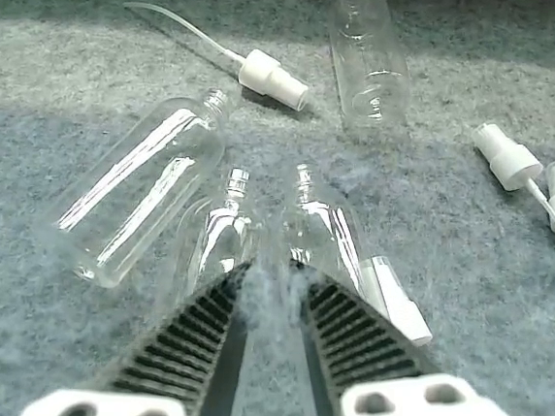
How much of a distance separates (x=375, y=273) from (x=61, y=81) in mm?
212

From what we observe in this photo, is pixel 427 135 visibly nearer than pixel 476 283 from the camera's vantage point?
No

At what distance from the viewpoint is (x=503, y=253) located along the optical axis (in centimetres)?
23.5

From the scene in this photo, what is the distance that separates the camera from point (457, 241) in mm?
235

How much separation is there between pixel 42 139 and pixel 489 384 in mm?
254

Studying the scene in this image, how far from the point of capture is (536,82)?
0.32m

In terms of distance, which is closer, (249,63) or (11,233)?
(11,233)

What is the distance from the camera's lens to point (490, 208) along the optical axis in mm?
250

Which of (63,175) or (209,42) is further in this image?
(209,42)

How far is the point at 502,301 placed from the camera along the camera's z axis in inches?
8.64

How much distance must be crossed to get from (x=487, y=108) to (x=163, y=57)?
219 millimetres

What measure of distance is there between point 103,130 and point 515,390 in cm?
24.5

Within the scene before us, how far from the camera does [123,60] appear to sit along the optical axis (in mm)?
277

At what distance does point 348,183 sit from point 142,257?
0.12 m

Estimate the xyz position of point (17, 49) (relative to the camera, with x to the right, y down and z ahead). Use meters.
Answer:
(-0.160, -0.097, 0.271)

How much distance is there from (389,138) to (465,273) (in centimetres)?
9.3

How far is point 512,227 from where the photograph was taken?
0.24 meters

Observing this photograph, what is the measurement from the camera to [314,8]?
1.086ft

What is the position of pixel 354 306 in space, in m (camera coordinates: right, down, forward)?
(0.019, 0.024, 0.108)

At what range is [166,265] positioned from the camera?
0.21m

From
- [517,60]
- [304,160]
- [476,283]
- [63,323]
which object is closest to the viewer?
[63,323]

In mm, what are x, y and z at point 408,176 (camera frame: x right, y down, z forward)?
(77, -19, 255)

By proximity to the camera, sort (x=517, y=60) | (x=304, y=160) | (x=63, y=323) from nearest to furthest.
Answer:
(x=63, y=323)
(x=304, y=160)
(x=517, y=60)
